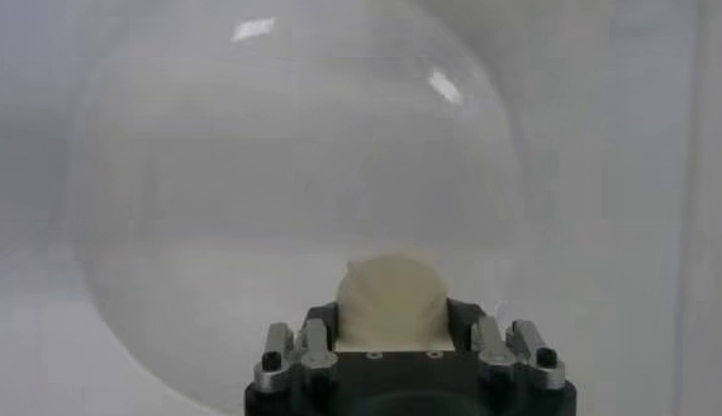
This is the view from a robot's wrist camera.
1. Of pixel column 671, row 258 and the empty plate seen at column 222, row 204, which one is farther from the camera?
Pixel column 671, row 258
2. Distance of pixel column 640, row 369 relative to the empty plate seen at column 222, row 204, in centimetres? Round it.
41 centimetres
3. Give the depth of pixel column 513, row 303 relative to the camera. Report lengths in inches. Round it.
14 inches
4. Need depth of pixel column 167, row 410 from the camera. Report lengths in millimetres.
300 millimetres
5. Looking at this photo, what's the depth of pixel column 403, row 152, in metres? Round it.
0.32 metres
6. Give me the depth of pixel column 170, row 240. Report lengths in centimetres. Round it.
29 centimetres
